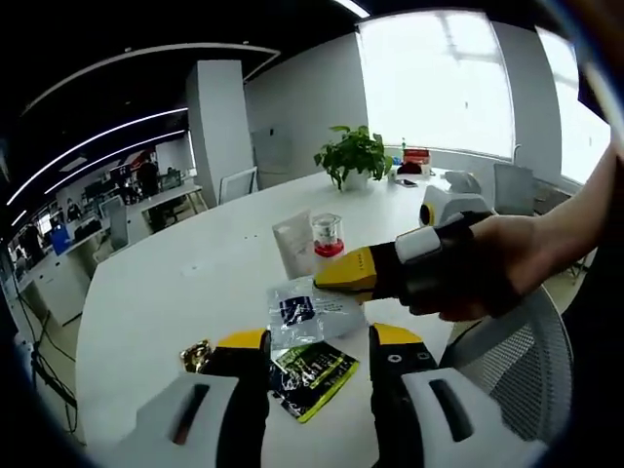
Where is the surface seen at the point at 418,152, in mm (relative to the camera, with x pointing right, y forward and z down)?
(812, 1406, -642)

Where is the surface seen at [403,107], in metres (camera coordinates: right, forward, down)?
(1.014, 1.935, -1.470)

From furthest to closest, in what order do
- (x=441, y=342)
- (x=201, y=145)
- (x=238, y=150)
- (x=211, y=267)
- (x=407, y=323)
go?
1. (x=238, y=150)
2. (x=201, y=145)
3. (x=211, y=267)
4. (x=407, y=323)
5. (x=441, y=342)

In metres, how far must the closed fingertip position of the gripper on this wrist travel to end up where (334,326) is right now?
0.018

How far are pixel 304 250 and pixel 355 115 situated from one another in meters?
2.599

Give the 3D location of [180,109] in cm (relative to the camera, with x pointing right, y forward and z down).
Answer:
(-325.3, 347.6, -296.6)

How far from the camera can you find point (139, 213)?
5.352 feet

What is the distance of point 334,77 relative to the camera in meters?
2.197

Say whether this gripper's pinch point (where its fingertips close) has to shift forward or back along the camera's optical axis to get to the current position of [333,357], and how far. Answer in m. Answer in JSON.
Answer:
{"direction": "forward", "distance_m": 0.132}

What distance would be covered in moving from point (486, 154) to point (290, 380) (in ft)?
8.209

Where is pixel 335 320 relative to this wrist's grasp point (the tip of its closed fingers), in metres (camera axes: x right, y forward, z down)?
(0.015, 0.004, 0.007)

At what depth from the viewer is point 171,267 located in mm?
526

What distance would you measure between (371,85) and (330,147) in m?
1.875

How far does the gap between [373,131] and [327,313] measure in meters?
2.655

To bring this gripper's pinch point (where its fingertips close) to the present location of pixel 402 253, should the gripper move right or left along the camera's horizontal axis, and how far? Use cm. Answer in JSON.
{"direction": "right", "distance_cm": 6.3}

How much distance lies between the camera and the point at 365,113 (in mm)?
2215

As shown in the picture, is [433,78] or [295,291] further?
[433,78]

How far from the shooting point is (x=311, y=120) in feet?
8.849

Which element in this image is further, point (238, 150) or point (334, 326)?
point (238, 150)

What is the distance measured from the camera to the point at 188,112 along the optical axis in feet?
7.702

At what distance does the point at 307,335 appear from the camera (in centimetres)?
12.2

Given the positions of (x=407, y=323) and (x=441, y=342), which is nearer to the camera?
(x=441, y=342)

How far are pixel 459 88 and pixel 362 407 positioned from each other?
260.4 cm

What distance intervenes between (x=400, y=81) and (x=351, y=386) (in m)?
2.697

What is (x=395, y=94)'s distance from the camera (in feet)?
6.248

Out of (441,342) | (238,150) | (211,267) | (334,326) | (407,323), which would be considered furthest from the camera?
(238,150)

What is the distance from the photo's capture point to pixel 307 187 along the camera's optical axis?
1.195 meters
